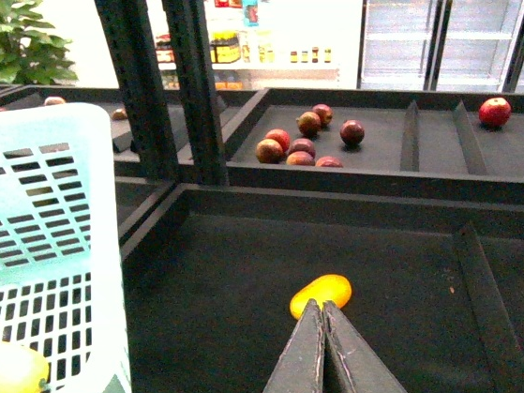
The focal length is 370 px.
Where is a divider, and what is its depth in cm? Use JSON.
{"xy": [471, 150], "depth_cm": 106.9}
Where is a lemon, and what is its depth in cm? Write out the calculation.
Location: (332, 286)
Opposite edges: (291, 301), (351, 287)
Size in the image = √((351 − 291)² + (301 − 287)²) = 62 px
True size ≈ 11.0 cm
Depth = focal length × true size ÷ size in the image = 370 × 11.0 ÷ 62 = 65.6 cm
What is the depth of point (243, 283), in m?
0.704
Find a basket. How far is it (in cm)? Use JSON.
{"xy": [55, 285], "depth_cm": 45.0}
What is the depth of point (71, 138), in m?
0.360
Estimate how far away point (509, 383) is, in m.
0.499
